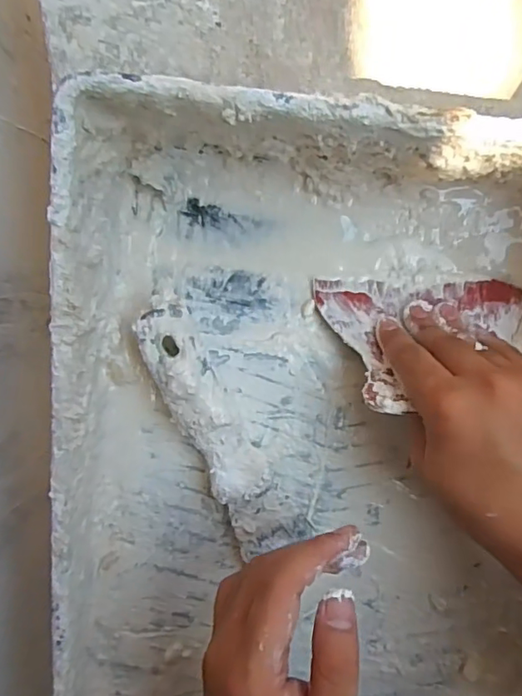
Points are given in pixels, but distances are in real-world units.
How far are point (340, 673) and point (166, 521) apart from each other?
13.5cm

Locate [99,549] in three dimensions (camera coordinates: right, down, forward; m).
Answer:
(-0.088, 0.112, 0.307)

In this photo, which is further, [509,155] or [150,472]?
[150,472]

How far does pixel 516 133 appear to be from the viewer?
0.240m

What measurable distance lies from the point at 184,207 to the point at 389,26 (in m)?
0.152

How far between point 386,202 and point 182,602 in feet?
0.836

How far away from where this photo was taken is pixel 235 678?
0.207 meters

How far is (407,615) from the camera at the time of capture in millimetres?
316

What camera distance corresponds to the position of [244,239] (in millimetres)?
321

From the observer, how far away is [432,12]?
1.032 feet

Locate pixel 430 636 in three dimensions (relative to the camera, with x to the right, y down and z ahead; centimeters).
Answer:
(10.3, 17.4, 31.7)

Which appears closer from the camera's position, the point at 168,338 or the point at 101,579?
the point at 168,338

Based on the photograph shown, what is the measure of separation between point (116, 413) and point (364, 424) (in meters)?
0.135

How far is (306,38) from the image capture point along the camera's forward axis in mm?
316

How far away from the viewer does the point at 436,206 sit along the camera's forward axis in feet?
1.027

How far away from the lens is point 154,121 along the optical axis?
0.869 feet

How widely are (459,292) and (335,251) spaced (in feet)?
0.249

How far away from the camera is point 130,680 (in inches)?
12.67

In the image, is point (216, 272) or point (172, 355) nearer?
point (172, 355)

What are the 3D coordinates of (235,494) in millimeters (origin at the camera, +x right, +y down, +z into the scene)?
(-12, 78, 290)

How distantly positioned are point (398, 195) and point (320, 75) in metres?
0.079
